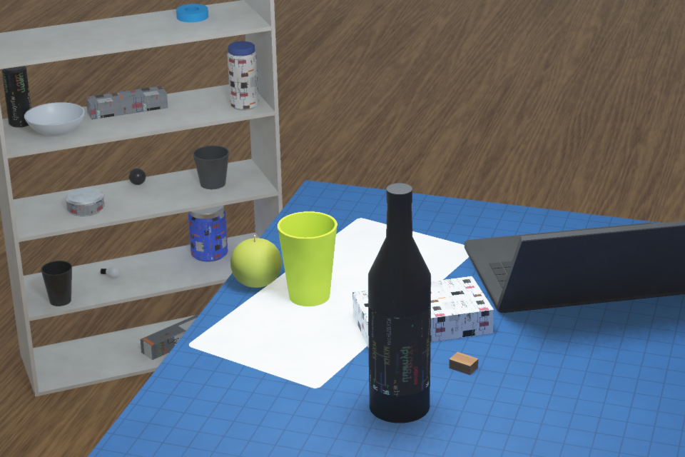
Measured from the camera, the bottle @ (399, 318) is 1.74 metres away.
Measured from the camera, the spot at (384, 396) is 1.79 metres away.
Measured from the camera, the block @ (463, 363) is 1.90 metres away.
